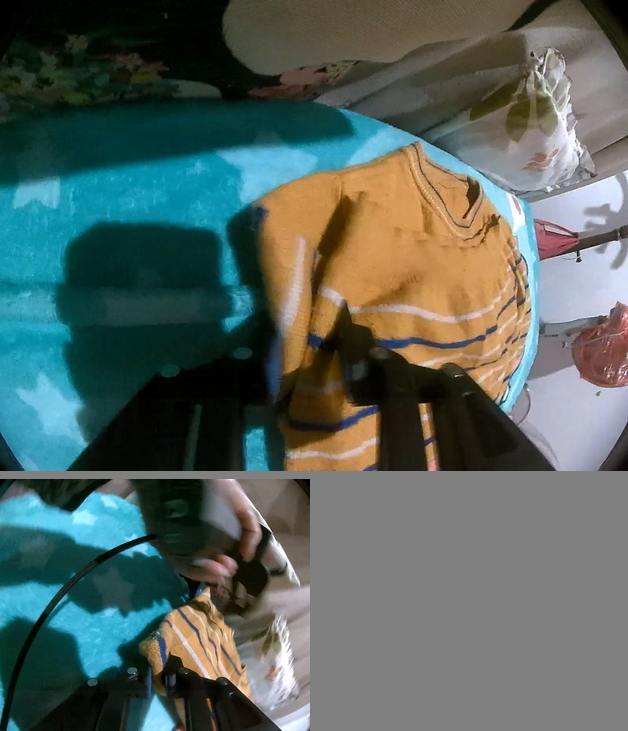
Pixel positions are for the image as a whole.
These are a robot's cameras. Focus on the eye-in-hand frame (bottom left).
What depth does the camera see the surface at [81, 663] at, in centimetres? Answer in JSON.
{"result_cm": 6.6}
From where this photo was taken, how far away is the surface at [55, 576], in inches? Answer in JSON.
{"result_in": 2.9}
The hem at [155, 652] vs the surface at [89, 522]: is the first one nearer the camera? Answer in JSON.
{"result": true}
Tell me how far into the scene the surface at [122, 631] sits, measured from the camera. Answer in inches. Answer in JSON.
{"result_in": 3.9}
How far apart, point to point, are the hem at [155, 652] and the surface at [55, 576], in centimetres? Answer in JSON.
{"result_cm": 9.5}
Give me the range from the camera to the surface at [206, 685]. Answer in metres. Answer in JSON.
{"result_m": 0.066}
